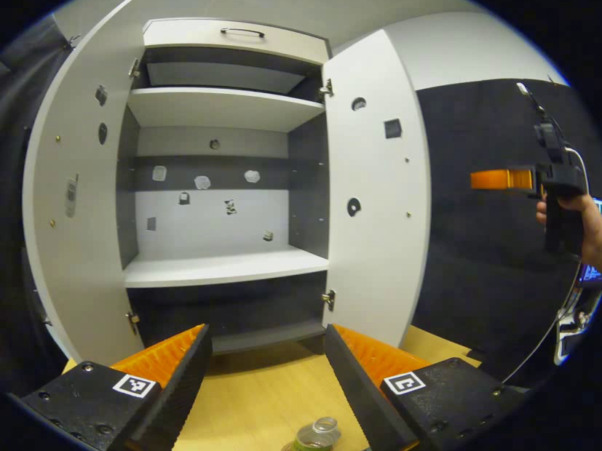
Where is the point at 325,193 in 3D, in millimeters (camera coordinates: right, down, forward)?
(60, -88, 568)

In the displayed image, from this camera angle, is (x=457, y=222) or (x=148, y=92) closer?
(x=148, y=92)

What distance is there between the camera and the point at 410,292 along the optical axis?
0.330 meters

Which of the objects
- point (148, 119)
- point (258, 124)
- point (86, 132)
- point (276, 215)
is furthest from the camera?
point (276, 215)

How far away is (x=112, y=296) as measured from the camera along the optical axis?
25.3 cm

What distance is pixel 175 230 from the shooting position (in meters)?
0.608

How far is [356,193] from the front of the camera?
44.7cm

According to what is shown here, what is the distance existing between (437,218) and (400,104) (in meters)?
0.771

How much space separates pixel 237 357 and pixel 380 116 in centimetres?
73.2

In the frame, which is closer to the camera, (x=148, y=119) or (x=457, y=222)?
(x=148, y=119)

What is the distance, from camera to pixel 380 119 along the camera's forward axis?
1.202 ft

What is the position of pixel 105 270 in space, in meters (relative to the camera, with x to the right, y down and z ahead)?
(-0.281, 0.077, 0.244)

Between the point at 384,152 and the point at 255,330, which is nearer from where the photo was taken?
the point at 384,152

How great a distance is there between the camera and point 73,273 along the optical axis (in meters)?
0.150

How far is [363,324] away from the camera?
42.0 centimetres

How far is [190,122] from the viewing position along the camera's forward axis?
0.559m

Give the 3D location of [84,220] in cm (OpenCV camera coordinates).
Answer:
(-25.6, -0.7, 18.9)

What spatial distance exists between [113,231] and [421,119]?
54.5 cm

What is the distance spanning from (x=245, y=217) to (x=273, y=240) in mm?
130

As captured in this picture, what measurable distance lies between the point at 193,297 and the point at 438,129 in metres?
1.317

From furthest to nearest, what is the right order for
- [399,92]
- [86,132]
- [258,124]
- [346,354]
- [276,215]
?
1. [276,215]
2. [258,124]
3. [399,92]
4. [86,132]
5. [346,354]

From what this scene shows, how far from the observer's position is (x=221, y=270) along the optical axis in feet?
1.578

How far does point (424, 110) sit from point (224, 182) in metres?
1.020
